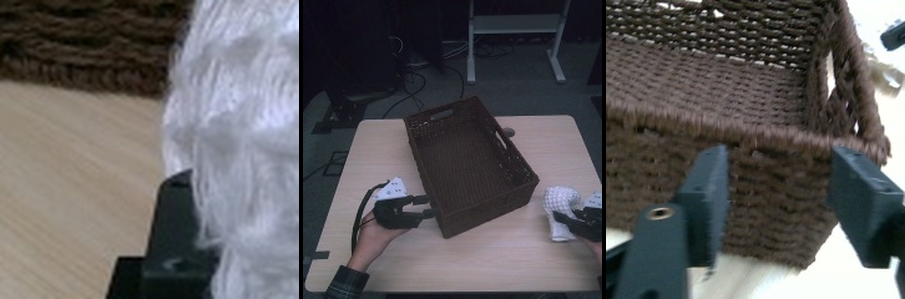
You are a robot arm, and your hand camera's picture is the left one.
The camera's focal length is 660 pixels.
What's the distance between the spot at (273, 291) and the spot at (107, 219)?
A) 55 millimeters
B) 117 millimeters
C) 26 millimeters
B) 117 millimeters
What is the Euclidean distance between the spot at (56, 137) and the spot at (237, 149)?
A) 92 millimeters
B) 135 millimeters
B) 135 millimeters
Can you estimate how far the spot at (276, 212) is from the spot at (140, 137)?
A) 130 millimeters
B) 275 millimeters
A) 130 millimeters
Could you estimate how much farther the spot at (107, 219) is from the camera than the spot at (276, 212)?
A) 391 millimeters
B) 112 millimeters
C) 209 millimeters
B) 112 millimeters
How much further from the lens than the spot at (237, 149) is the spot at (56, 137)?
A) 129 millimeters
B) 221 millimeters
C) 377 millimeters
A) 129 millimeters
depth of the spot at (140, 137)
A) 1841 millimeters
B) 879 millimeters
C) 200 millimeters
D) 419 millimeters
C) 200 millimeters
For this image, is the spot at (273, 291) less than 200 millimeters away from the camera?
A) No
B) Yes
B) Yes
